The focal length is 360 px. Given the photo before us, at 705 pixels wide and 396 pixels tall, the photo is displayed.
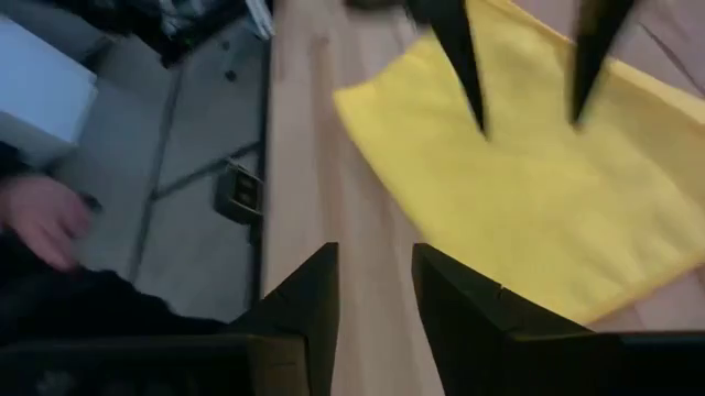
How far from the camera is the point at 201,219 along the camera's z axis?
184.9 cm

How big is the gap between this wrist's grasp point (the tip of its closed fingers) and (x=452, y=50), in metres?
0.13

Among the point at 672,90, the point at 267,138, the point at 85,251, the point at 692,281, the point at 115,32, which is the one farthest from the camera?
the point at 85,251

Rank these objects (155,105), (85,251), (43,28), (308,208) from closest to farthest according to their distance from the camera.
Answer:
1. (308,208)
2. (85,251)
3. (155,105)
4. (43,28)

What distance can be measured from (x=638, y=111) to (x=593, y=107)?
0.03m

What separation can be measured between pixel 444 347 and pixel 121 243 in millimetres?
2539

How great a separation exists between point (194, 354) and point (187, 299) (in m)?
1.82

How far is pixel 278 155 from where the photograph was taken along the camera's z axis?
422 millimetres

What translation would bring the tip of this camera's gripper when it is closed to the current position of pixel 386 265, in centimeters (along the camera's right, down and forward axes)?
(1.8, 3.7, 18.2)

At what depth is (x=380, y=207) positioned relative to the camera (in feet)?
1.04

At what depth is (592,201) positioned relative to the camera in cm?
23.5

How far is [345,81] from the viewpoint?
0.41 m

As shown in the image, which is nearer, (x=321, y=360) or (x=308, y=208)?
(x=321, y=360)

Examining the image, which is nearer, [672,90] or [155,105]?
[672,90]

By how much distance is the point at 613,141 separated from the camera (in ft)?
0.80

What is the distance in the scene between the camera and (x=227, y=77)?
7.780 ft

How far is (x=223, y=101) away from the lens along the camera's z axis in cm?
226.2

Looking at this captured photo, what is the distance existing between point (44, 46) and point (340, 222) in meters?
4.38

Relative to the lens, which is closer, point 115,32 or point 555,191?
point 555,191

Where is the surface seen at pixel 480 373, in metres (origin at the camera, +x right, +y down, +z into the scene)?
(0.025, 0.033, 0.067)

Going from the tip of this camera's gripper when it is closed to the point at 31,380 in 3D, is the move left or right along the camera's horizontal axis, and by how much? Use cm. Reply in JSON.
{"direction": "left", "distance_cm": 4.2}

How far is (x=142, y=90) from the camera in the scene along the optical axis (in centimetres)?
306.9

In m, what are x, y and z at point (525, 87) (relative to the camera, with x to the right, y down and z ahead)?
(0.145, -0.091, 0.294)

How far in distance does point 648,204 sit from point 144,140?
2.97 m

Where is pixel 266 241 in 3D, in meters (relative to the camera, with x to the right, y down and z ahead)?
(-0.087, 0.045, 0.372)

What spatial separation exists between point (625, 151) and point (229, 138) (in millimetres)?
2028

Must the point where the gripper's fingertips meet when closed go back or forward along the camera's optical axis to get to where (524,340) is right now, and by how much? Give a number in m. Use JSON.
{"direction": "back", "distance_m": 0.053}
